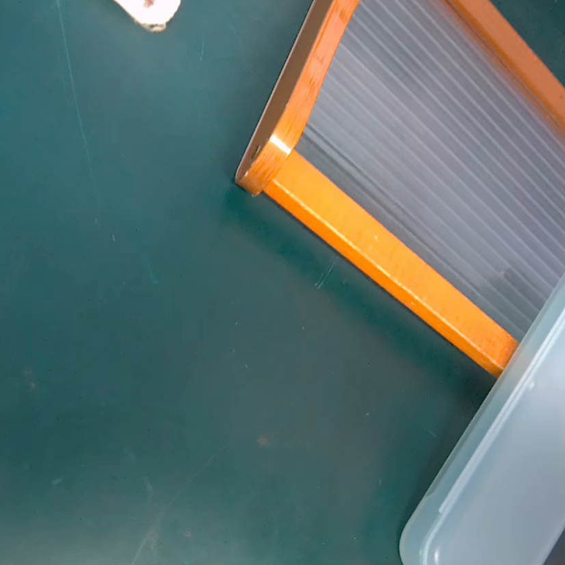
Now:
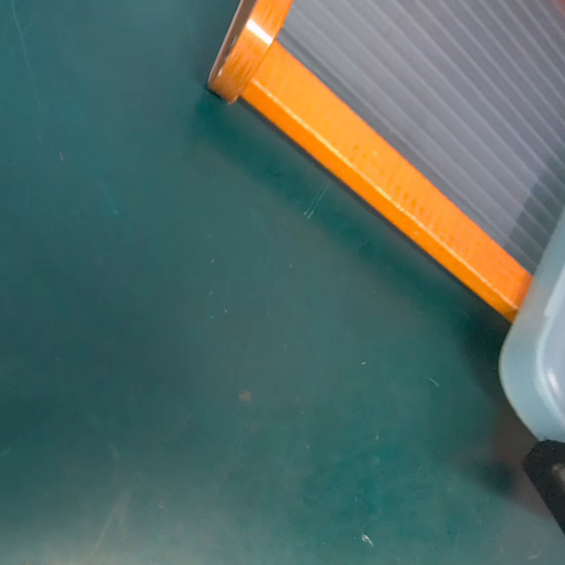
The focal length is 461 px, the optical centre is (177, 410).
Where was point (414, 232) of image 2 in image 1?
[411, 302]
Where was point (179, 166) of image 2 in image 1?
[210, 244]
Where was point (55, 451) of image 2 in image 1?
[99, 483]
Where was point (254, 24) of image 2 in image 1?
[276, 138]
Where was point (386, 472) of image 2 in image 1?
[388, 514]
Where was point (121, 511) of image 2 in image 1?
[152, 538]
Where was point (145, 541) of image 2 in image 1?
out of view
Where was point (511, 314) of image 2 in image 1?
[500, 375]
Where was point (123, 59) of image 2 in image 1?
[166, 159]
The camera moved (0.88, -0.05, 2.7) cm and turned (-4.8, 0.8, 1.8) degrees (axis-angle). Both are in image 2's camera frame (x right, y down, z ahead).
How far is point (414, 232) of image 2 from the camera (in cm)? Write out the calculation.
Match in image 1: (411, 302)
Lens distortion: small, but non-square pixels can throw off triangulation
Depth by eye ≈ 20.0 cm
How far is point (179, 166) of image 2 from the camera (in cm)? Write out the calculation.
Match in image 1: (210, 244)
Lens distortion: small, but non-square pixels can throw off triangulation
Depth by eye ≈ 17.9 cm
